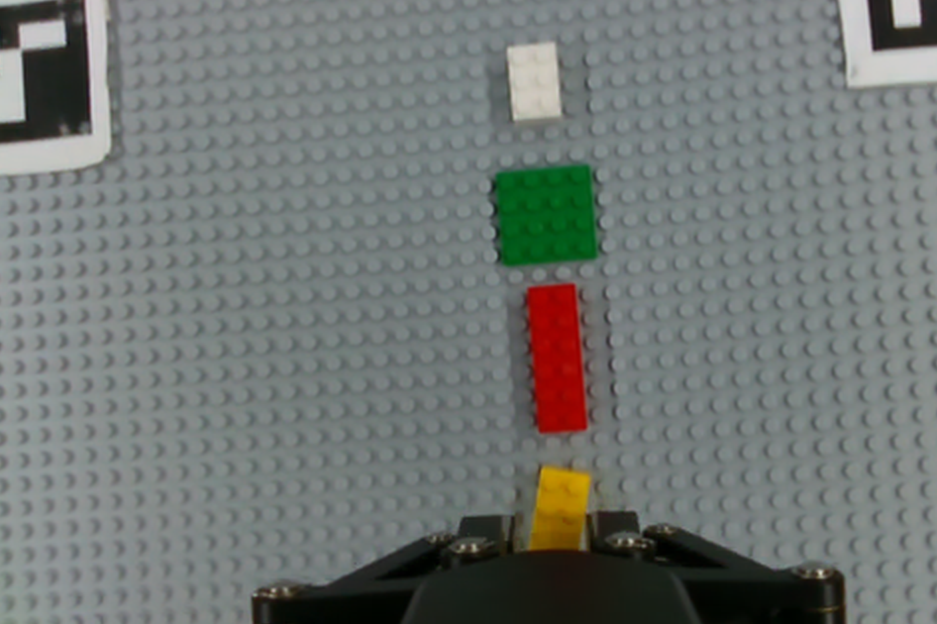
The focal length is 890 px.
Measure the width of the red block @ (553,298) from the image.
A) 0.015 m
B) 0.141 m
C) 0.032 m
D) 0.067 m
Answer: A
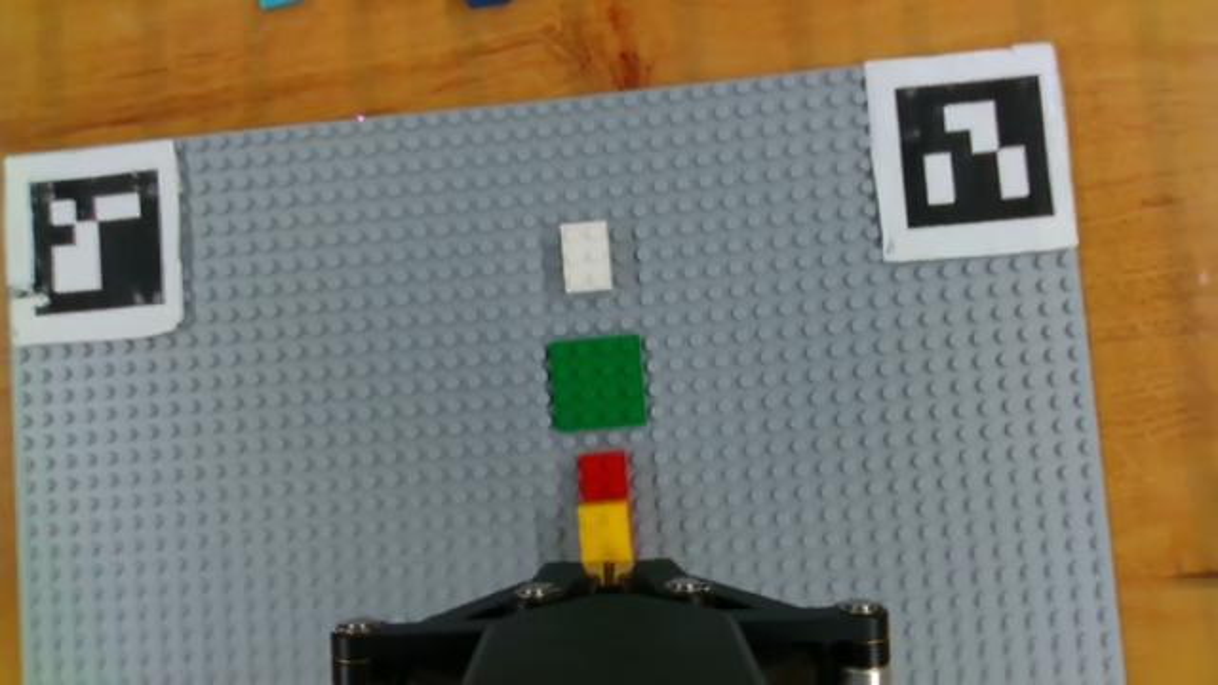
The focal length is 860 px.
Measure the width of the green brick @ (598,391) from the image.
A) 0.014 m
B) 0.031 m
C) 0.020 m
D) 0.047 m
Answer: B
